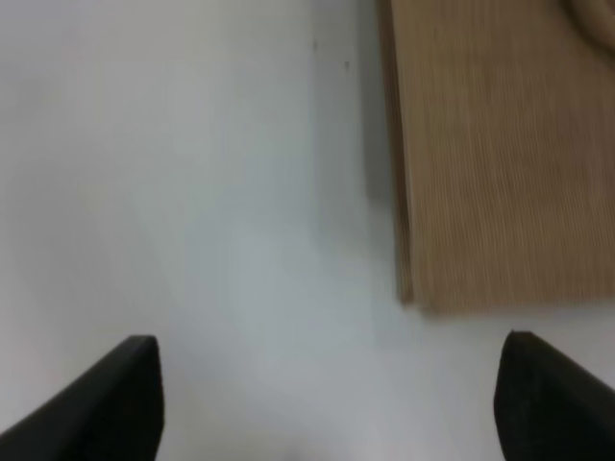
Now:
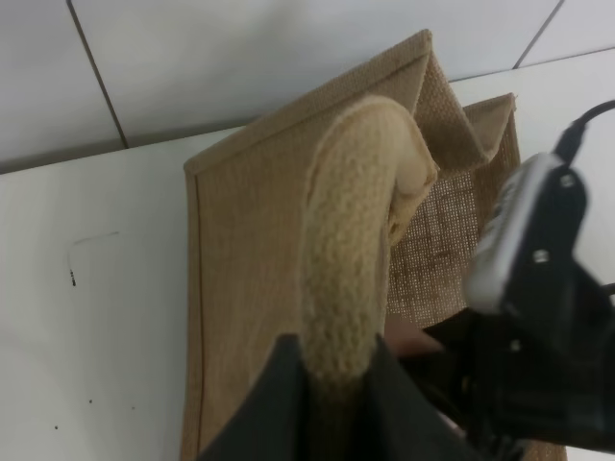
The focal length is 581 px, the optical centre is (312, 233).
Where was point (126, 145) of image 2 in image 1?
out of view
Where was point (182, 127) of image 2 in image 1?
out of view
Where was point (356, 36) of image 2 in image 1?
out of view
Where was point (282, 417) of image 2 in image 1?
on the gripper
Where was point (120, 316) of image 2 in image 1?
out of view
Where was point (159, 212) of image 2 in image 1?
out of view
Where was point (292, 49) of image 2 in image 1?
out of view
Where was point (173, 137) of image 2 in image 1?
out of view
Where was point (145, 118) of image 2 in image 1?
out of view
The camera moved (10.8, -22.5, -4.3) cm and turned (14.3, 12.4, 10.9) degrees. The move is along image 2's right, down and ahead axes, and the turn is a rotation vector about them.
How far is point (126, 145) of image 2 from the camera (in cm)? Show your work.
In image 1: out of view, so can't triangulate
Depth by eye ≈ 55.2 cm
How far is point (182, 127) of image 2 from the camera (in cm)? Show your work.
In image 1: out of view, so can't triangulate
Depth by eye ≈ 54.4 cm
